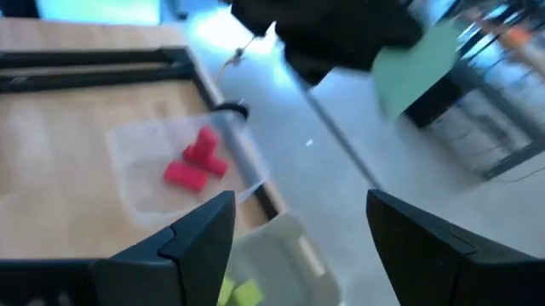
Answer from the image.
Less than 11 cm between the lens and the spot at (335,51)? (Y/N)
N

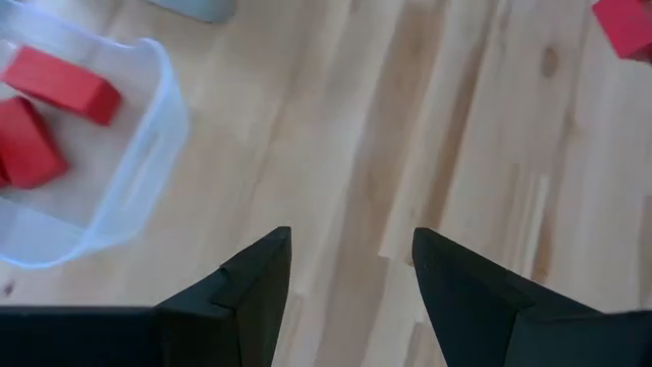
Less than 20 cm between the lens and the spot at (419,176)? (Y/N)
N

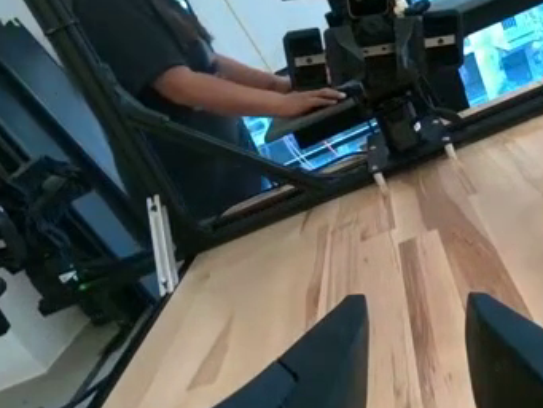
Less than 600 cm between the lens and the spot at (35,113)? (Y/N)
Y

